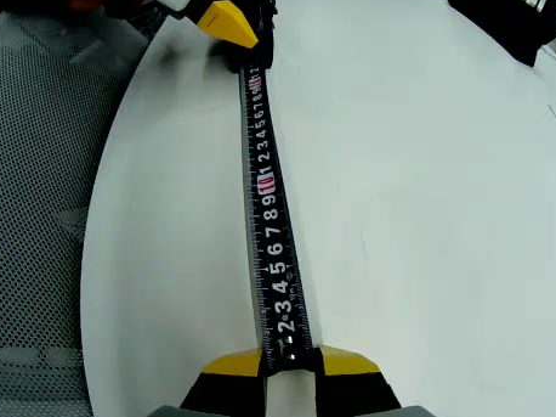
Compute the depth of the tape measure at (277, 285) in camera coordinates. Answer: roughly 128mm
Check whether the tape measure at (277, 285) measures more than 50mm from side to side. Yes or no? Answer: no
